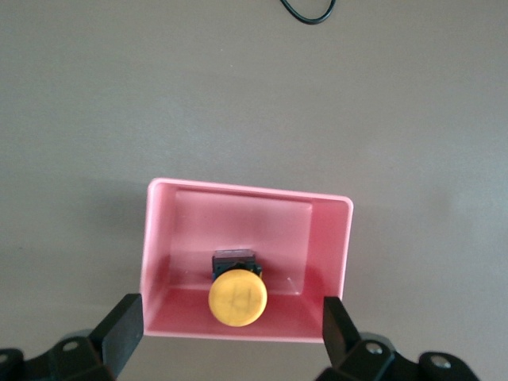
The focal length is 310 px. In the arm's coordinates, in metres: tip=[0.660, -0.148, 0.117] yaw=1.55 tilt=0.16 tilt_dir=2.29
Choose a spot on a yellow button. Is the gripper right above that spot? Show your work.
Yellow button: at (239, 295)
Spot straight below the gripper: (232, 280)
Error right in the image ≈ 0.004 m
Error up in the image ≈ -0.011 m
Image right, in the arm's axes = (cos(yaw), sin(yaw)) = (cos(1.55), sin(1.55)) = (0.021, 1.000)
Image up, in the arm's axes = (-sin(yaw), cos(yaw)) = (-1.000, 0.021)
Move = error right * image right + error up * image up = 0.004 * (0.021, 1.000) + (-0.011) * (-1.000, 0.021) = (0.011, 0.004) m
Goal = tip + move = (0.660, -0.148) + (0.011, 0.004) = (0.671, -0.144) m
Length of the move = sqrt(0.011^2 + 0.004^2) = 0.012 m
Lined up (within 0.02 m)? 0.012 < 0.02, so yes
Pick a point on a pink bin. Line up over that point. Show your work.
Pink bin: at (297, 230)
Spot straight below the gripper: (232, 280)
Error right in the image ≈ 0.065 m
Error up in the image ≈ 0.021 m
Image right, in the arm's axes = (cos(yaw), sin(yaw)) = (cos(1.55), sin(1.55)) = (0.021, 1.000)
Image up, in the arm's axes = (-sin(yaw), cos(yaw)) = (-1.000, 0.021)
Move = error right * image right + error up * image up = 0.065 * (0.021, 1.000) + 0.021 * (-1.000, 0.021) = (-0.020, 0.065) m
Goal = tip + move = (0.660, -0.148) + (-0.020, 0.065) = (0.640, -0.083) m
Length of the move = sqrt((-0.020)^2 + 0.065^2) = 0.068 m
Lined up to begin with (within 0.02 m)? 0.068 >= 0.02, so no
